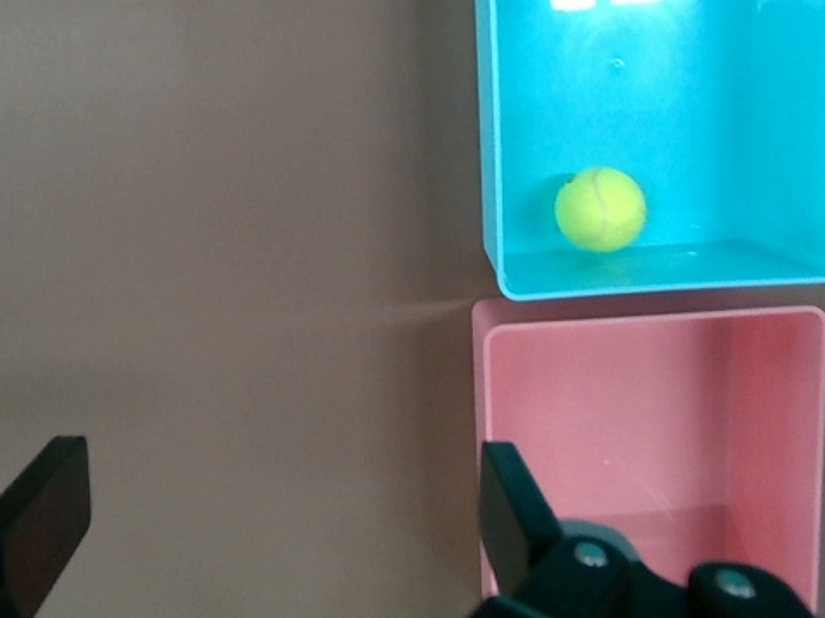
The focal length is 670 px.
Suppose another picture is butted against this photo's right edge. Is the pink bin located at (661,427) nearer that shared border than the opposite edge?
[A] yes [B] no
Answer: A
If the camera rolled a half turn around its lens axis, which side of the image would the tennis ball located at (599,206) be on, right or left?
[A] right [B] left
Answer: B
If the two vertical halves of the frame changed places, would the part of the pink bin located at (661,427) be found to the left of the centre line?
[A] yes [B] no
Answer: A
